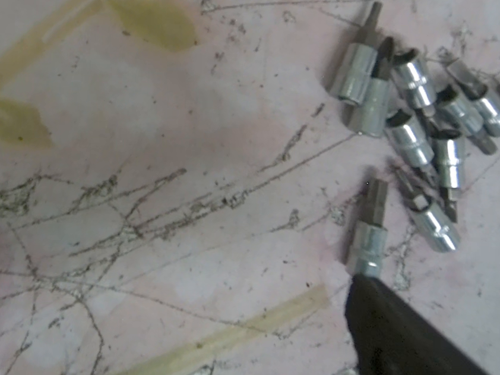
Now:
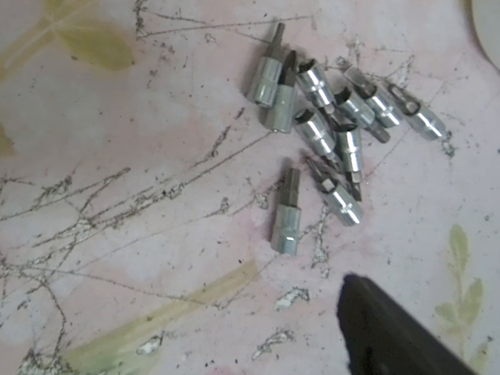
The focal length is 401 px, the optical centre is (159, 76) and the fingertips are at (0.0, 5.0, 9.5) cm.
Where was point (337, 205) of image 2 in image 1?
[429, 227]
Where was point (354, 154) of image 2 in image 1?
[454, 167]
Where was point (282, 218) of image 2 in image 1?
[362, 239]
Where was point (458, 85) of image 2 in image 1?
out of view
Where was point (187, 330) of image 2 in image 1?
[243, 360]
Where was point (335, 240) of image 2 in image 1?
[419, 266]
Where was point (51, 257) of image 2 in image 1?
[89, 269]
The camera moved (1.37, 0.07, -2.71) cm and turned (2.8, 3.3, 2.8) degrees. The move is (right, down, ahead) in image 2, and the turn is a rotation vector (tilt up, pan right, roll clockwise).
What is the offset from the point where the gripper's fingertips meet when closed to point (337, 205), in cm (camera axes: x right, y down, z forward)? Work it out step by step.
Match in image 1: (429, 227)
Lens distortion: small
Without the rotation = (429, 227) rotated by (-2.8, -3.3, -2.8) degrees = (409, 231)
Disparity in x = 409 - 337 = 72 px
Pixels from centre = 409 - 159 = 250 px
Depth = (focal length × move right - pixels from centre × move ahead) / disparity = (401 × 1.37 - 250 × (-2.71)) / 72 = (549.37 - (-677.5)) / 72 = 1226.87 / 72 = 17.0 cm
Right of the camera ≈ 7.6 cm
Down from the camera ≈ 5.2 cm
From the fingertips = (right, down, depth) - fingertips = (7.6, 5.2, 17.0) - (0.0, 5.0, 9.5) = (7.6, 0.2, 7.5) cm
Between the fingers? no
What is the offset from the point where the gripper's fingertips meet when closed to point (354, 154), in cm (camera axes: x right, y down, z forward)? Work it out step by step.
Match in image 1: (454, 167)
Lens distortion: small
Without the rotation = (454, 167) rotated by (-2.8, -3.3, -2.8) degrees = (427, 170)
Disparity in x = 427 - 354 = 73 px
Pixels from centre = 427 - 159 = 268 px
Depth = (focal length × move right - pixels from centre × move ahead) / disparity = (401 × 1.37 - 268 × (-2.71)) / 73 = (549.37 - (-726.28)) / 73 = 1275.65 / 73 = 17.5 cm
Right of the camera ≈ 8.5 cm
Down from the camera ≈ 3.2 cm
From the fingertips = (right, down, depth) - fingertips = (8.5, 3.2, 17.5) - (0.0, 5.0, 9.5) = (8.5, -1.8, 8.0) cm
Between the fingers? no
